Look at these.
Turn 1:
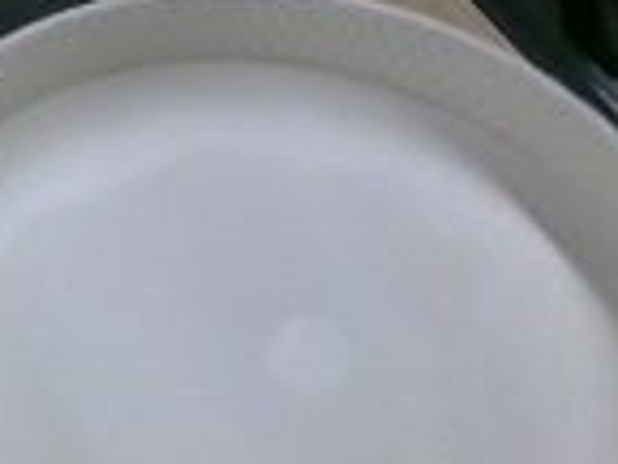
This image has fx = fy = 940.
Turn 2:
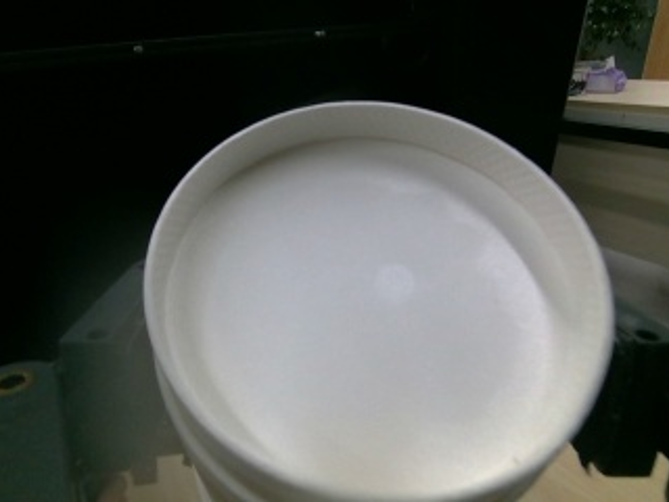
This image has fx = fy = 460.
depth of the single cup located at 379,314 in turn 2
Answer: 8 centimetres
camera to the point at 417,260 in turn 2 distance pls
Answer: 9 centimetres
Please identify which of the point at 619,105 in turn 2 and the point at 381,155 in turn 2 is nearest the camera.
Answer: The point at 381,155 in turn 2
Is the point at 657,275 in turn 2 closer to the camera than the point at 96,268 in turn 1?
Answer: No
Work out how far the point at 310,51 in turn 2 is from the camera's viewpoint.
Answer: 134 centimetres
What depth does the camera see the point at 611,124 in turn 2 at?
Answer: 119 centimetres
